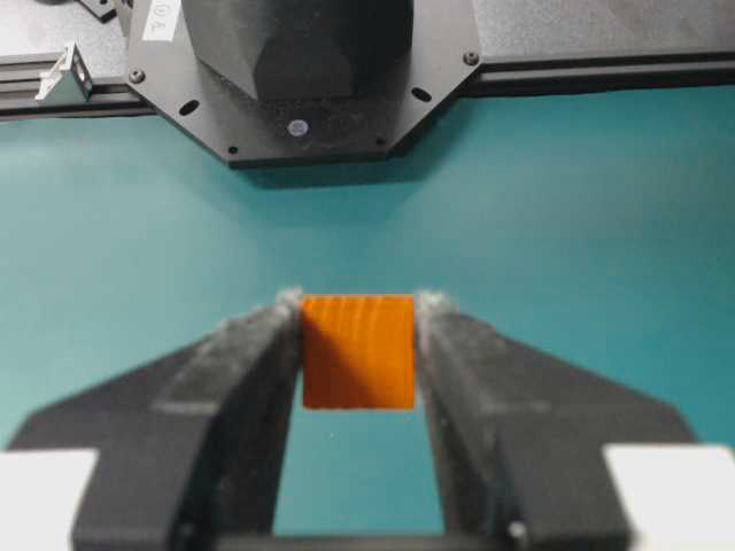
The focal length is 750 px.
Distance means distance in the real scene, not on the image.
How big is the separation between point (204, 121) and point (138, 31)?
0.255ft

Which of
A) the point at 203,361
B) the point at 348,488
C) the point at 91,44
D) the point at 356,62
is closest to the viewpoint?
the point at 203,361

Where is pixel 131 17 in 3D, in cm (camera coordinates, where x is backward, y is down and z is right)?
(-44.0, -15.9, -13.7)

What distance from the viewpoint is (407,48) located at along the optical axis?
0.40m

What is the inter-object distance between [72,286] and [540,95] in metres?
0.27

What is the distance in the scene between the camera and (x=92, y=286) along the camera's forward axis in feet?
1.19

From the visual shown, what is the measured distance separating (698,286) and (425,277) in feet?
0.43

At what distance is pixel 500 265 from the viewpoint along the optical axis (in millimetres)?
364

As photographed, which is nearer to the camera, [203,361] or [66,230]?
[203,361]

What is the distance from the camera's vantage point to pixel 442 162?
395 mm

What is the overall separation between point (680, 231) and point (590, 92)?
0.326ft

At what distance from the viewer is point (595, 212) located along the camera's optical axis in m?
0.38

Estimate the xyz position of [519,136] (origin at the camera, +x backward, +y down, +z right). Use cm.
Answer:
(-40.4, -8.1, 8.5)

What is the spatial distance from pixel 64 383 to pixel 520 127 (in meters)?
0.27

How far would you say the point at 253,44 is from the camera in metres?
0.36

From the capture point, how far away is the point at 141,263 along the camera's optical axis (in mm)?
367

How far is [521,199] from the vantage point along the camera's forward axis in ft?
1.26

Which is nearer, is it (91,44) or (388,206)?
(388,206)

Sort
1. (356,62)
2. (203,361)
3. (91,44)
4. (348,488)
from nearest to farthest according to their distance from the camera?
(203,361) → (348,488) → (356,62) → (91,44)

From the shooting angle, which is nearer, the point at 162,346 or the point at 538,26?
the point at 162,346

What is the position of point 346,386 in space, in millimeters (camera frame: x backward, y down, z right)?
(-156, 21, -3)

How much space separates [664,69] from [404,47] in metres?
0.15

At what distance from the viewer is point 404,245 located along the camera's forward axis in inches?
14.58
